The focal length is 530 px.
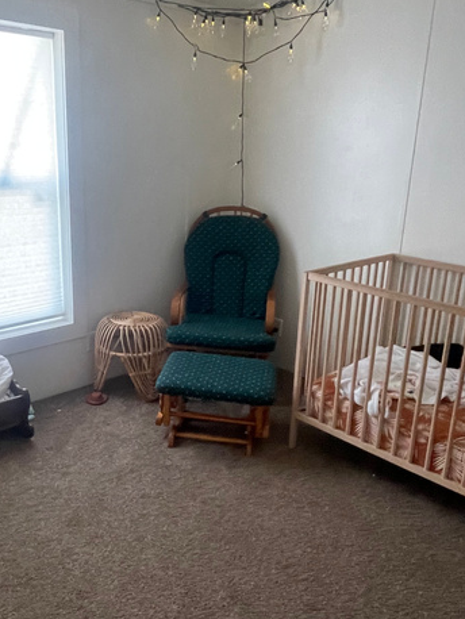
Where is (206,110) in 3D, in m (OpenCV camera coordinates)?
(-0.18, -1.28, 3.47)

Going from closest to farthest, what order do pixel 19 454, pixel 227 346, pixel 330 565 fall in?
pixel 330 565 → pixel 19 454 → pixel 227 346

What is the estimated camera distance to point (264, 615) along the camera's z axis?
5.47ft

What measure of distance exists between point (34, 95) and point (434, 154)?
2.08 metres

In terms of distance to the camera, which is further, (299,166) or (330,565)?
(299,166)

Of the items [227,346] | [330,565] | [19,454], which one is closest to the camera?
[330,565]

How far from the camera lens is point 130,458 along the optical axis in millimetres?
2494

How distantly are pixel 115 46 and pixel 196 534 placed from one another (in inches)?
101

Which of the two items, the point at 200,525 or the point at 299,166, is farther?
the point at 299,166

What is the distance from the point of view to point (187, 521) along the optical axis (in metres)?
2.08

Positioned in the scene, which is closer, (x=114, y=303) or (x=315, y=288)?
(x=315, y=288)

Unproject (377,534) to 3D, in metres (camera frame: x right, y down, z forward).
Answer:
(0.55, 0.86, 2.06)

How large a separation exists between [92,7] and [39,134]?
73 cm

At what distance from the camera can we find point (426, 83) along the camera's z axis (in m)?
2.70

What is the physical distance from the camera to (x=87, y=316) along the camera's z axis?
3.17 metres

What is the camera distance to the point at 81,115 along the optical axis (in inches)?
114

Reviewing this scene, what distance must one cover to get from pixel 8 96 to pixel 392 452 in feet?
8.26

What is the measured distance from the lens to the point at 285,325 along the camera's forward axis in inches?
143

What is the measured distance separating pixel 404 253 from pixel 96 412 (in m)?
1.90

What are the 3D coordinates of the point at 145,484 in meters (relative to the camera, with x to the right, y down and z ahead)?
(-0.39, 0.77, 2.30)

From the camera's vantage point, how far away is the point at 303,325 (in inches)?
100

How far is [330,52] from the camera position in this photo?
306cm

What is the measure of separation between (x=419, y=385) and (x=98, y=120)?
2.19 meters
